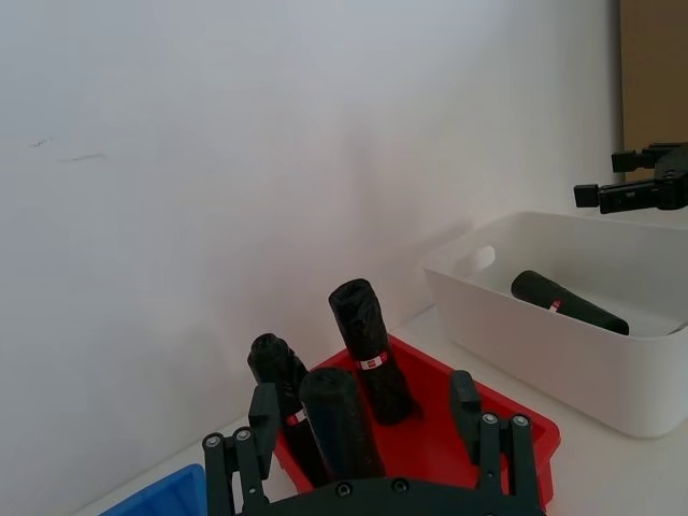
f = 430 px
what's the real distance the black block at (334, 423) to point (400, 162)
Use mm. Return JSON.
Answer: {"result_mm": 399}
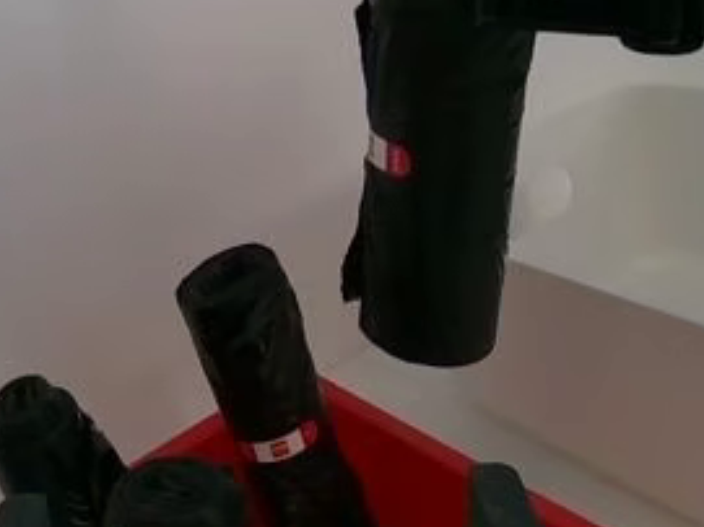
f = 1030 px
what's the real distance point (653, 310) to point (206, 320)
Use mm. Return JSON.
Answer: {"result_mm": 169}
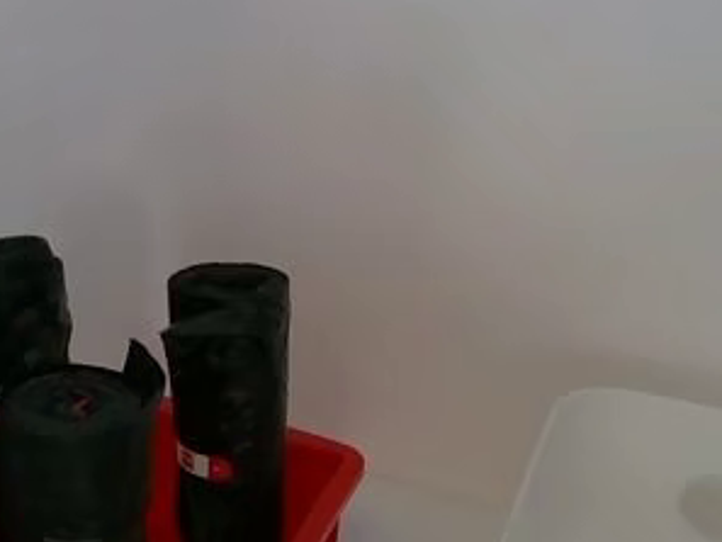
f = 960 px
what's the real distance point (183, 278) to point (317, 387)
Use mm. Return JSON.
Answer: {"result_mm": 197}
